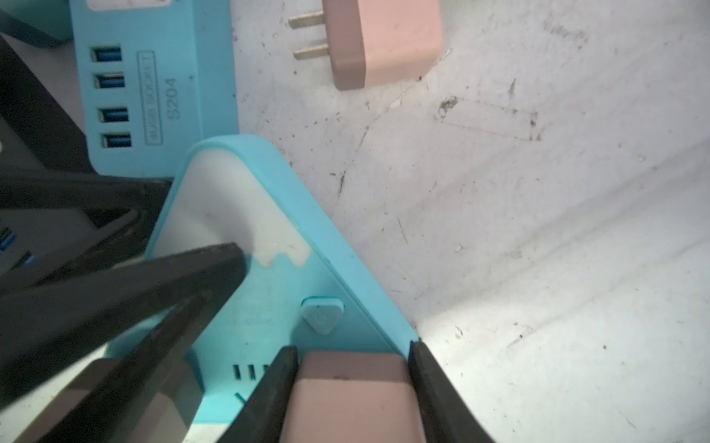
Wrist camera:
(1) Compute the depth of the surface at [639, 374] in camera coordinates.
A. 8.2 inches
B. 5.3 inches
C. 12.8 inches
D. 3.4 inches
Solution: B
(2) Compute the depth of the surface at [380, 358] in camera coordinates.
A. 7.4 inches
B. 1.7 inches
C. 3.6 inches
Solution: C
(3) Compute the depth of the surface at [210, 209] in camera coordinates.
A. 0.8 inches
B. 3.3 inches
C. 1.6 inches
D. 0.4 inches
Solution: B
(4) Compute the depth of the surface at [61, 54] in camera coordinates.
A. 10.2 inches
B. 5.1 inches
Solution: B
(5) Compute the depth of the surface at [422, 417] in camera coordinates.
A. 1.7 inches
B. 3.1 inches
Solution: B
